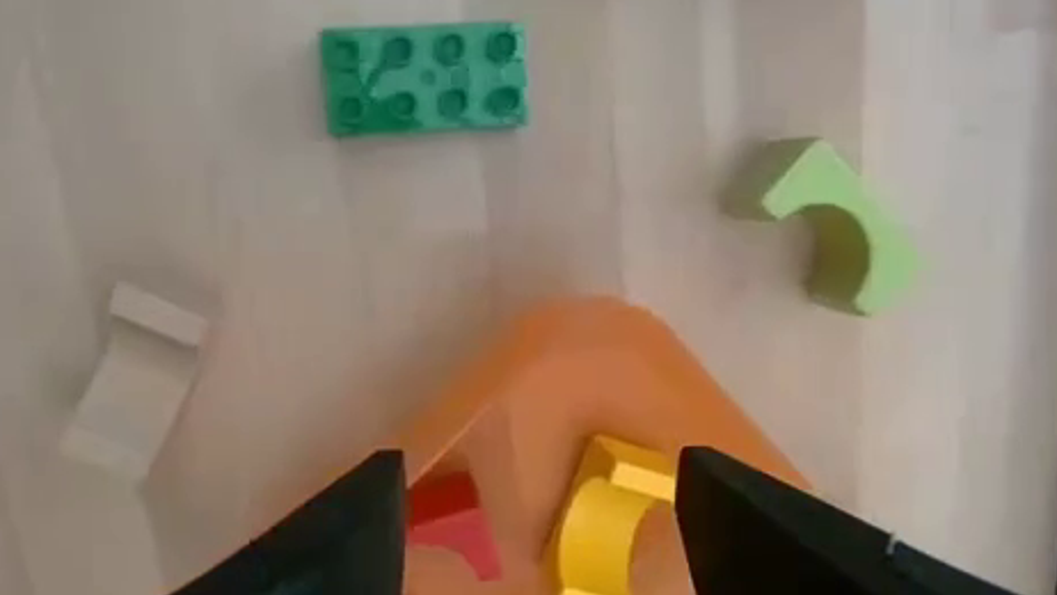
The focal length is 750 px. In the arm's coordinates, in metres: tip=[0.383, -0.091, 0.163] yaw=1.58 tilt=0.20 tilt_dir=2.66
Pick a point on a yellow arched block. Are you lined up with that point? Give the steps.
Yellow arched block: at (602, 527)
Spot straight below the gripper: (455, 336)
Gap right in the picture ≈ 0.056 m
Gap up in the picture ≈ -0.075 m
Picture right, in the arm's axes = (cos(yaw), sin(yaw)) = (cos(1.58), sin(1.58)) = (-0.009, 1.000)
Picture up, in the arm's axes = (-sin(yaw), cos(yaw)) = (-1.000, -0.009)
Move = gap right · picture right + gap up · picture up = 0.056 · (-0.009, 1.000) + (-0.075) · (-1.000, -0.009) = (0.074, 0.057) m
Goal = tip + move = (0.383, -0.091) + (0.074, 0.057) = (0.457, -0.034) m
Distance to move = √(0.074² + 0.057²) = 0.093 m
Lined up (within 0.02 m)? 0.093 ≥ 0.02, so no
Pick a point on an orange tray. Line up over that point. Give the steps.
Orange tray: at (584, 371)
Spot straight below the gripper: (455, 336)
Gap right in the picture ≈ 0.050 m
Gap up in the picture ≈ -0.014 m
Picture right, in the arm's axes = (cos(yaw), sin(yaw)) = (cos(1.58), sin(1.58)) = (-0.009, 1.000)
Picture up, in the arm's axes = (-sin(yaw), cos(yaw)) = (-1.000, -0.009)
Move = gap right · picture right + gap up · picture up = 0.050 · (-0.009, 1.000) + (-0.014) · (-1.000, -0.009) = (0.014, 0.050) m
Goal = tip + move = (0.383, -0.091) + (0.014, 0.050) = (0.397, -0.041) m
Distance to move = √(0.014² + 0.050²) = 0.052 m
Already lined up (within 0.02 m)? 0.052 ≥ 0.02, so no
